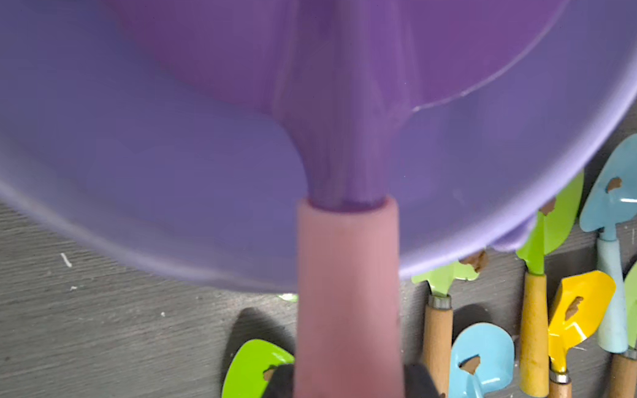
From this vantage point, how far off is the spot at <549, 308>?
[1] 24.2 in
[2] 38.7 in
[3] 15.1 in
[3] 15.1 in
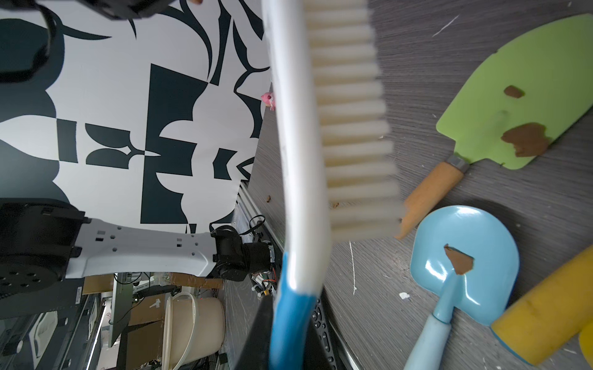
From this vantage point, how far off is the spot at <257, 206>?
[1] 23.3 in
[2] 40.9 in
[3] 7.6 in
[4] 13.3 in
[1] 23.3 in
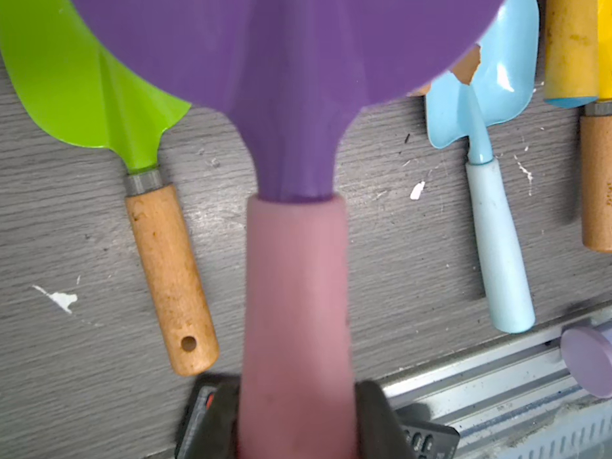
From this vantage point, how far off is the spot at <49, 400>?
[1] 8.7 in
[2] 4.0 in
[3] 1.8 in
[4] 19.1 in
[1] 8.7 in
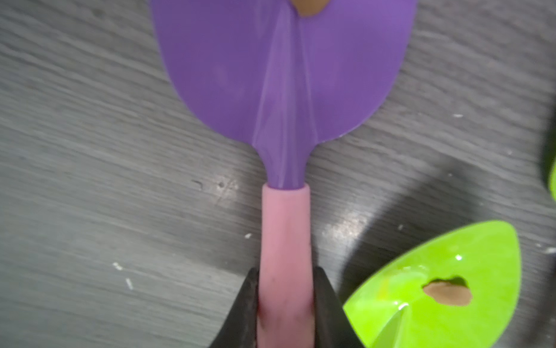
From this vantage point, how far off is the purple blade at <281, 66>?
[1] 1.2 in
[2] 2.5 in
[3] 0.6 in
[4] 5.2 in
[2] 2.5 in
